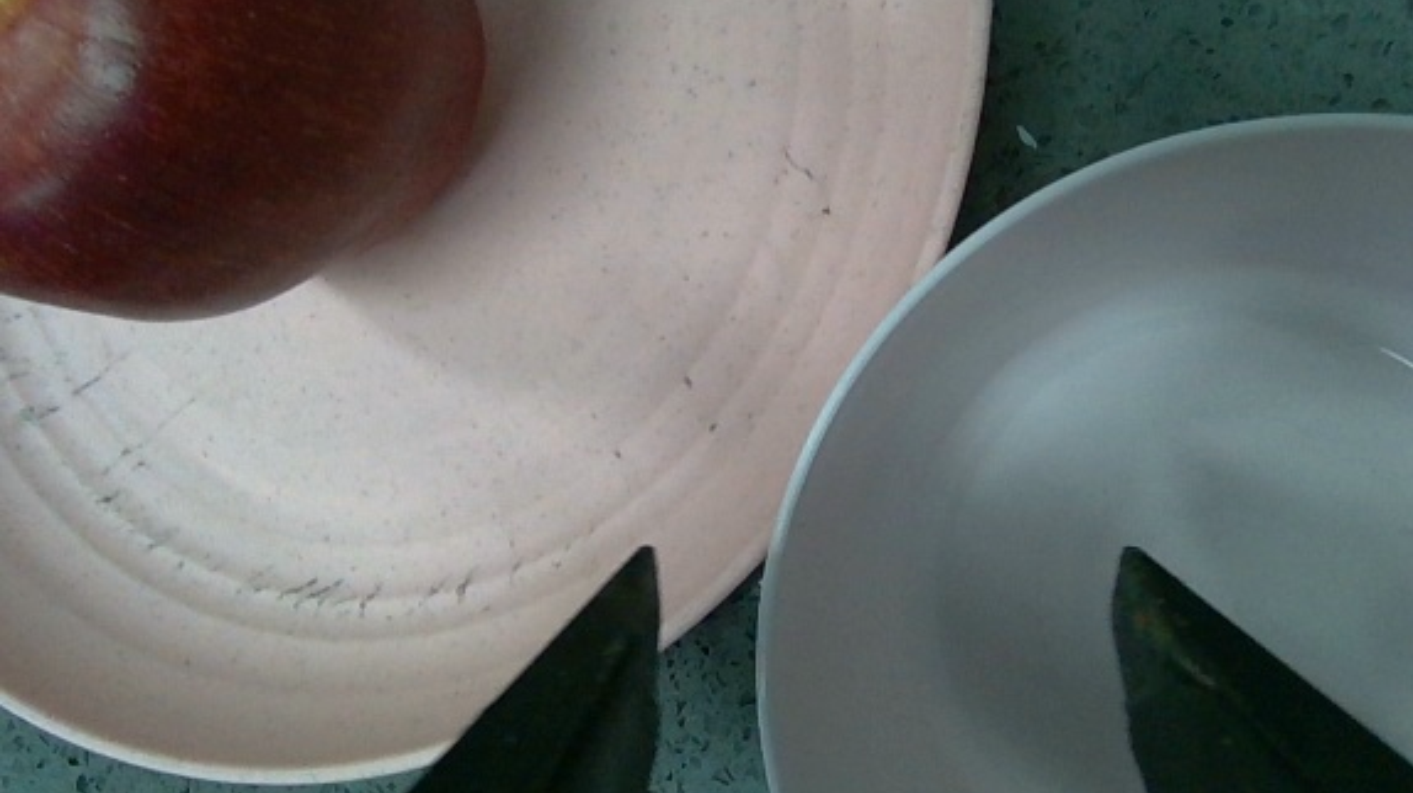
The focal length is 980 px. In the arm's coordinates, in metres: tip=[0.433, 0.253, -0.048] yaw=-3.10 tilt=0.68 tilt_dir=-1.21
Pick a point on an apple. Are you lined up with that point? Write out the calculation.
Apple: pixel (222, 48)
Going straight down, the gripper lands at: (913, 543)
Gap right in the picture ≈ -0.070 m
Gap up in the picture ≈ 0.056 m
Picture right, in the arm's axes = (cos(yaw), sin(yaw)) = (cos(-3.10), sin(-3.10)) = (-0.999, -0.042)
Picture up, in the arm's axes = (-sin(yaw), cos(yaw)) = (0.042, -0.999)
Move = gap right · picture right + gap up · picture up = -0.070 · (-0.999, -0.042) + 0.056 · (0.042, -0.999) = (0.072, -0.053) m
Goal = tip + move = (0.433, 0.253) + (0.072, -0.053) = (0.505, 0.200) m
Distance to move = √(0.072² + (-0.053)²) = 0.089 m
Lined up (within 0.02 m)? 0.089 ≥ 0.02, so no
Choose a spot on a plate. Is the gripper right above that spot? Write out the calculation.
Plate: pixel (742, 195)
Going straight down, the gripper lands at: (913, 543)
Gap right in the picture ≈ -0.029 m
Gap up in the picture ≈ 0.054 m
Picture right, in the arm's axes = (cos(yaw), sin(yaw)) = (cos(-3.10), sin(-3.10)) = (-0.999, -0.042)
Picture up, in the arm's axes = (-sin(yaw), cos(yaw)) = (0.042, -0.999)
Move = gap right · picture right + gap up · picture up = -0.029 · (-0.999, -0.042) + 0.054 · (0.042, -0.999) = (0.031, -0.053) m
Goal = tip + move = (0.433, 0.253) + (0.031, -0.053) = (0.464, 0.200) m
Distance to move = √(0.031² + (-0.053)²) = 0.061 m
Lined up (within 0.02 m)? 0.061 ≥ 0.02, so no
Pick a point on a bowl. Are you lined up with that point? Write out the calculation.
Bowl: pixel (1180, 491)
Going straight down, the gripper lands at: (913, 543)
Gap right in the picture ≈ 0.037 m
Gap up in the picture ≈ 0.008 m
Picture right, in the arm's axes = (cos(yaw), sin(yaw)) = (cos(-3.10), sin(-3.10)) = (-0.999, -0.042)
Picture up, in the arm's axes = (-sin(yaw), cos(yaw)) = (0.042, -0.999)
Move = gap right · picture right + gap up · picture up = 0.037 · (-0.999, -0.042) + 0.008 · (0.042, -0.999) = (-0.037, -0.010) m
Goal = tip + move = (0.433, 0.253) + (-0.037, -0.010) = (0.396, 0.243) m
Distance to move = √((-0.037)² + (-0.010)²) = 0.038 m
Lined up (within 0.02 m)? 0.038 ≥ 0.02, so no
